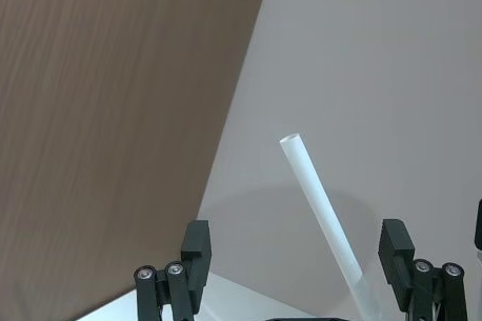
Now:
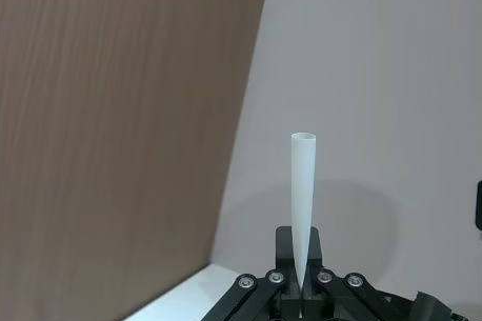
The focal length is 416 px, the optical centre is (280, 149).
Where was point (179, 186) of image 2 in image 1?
[161, 177]
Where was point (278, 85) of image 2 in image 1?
[269, 85]
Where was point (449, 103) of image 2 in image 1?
[437, 117]
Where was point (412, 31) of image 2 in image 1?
[405, 42]
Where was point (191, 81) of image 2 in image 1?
[183, 71]
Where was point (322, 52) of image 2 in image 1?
[316, 55]
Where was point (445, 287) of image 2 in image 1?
hidden
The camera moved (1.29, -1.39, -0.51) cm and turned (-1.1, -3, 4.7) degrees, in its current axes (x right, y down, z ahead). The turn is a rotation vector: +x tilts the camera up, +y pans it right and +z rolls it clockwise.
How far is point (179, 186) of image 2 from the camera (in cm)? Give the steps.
In image 1: (161, 177)
Lens distortion: small
Without the rotation = (161, 177) rotated by (1.1, 3, -4.7) degrees = (187, 177)
Parallax in y = 177 − 186 = -9 px, too small to triangulate
Depth by eye ≈ 64.8 cm
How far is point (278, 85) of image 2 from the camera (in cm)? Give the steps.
In image 1: (269, 85)
Lens distortion: small
Without the rotation = (269, 85) rotated by (1.1, 3, -4.7) degrees = (285, 77)
Parallax in y = 77 − 85 = -8 px, too small to triangulate
Depth by eye ≈ 76.6 cm
